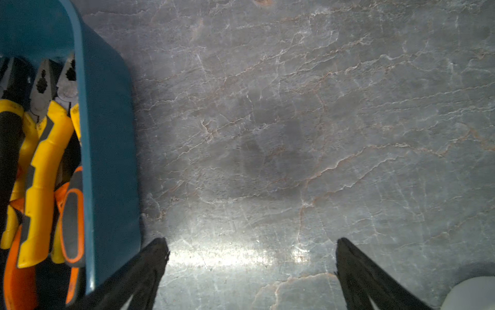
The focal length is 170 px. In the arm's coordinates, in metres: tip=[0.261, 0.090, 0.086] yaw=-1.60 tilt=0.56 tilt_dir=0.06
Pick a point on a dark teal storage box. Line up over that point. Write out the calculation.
Dark teal storage box: at (43, 28)
Where the gripper would land: (254, 213)
Error right in the image ≈ -0.192 m
Error up in the image ≈ 0.157 m
Image right, in the arm's axes = (cos(yaw), sin(yaw)) = (cos(-1.60), sin(-1.60)) = (-0.029, -1.000)
Image up, in the arm's axes = (-sin(yaw), cos(yaw)) = (1.000, -0.029)
Move = error right × image right + error up × image up = -0.192 × (-0.029, -1.000) + 0.157 × (1.000, -0.029) = (0.163, 0.187) m
Goal = tip + move = (0.261, 0.090) + (0.163, 0.187) = (0.424, 0.277) m
Distance to move = √(0.163² + 0.187²) = 0.248 m
Lined up before moving (within 0.02 m)? 0.248 ≥ 0.02, so no
